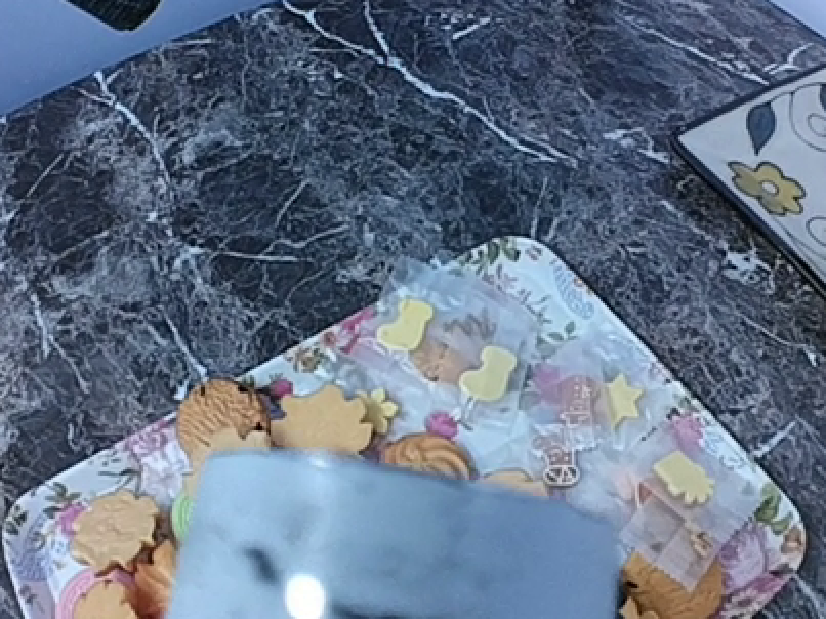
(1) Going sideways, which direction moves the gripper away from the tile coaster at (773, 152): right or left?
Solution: Left.
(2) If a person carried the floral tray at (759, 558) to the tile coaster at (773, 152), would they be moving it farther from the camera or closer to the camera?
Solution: Farther.
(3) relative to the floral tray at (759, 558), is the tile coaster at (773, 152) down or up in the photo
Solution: Up.
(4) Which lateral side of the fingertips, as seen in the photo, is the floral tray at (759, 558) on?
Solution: Right.
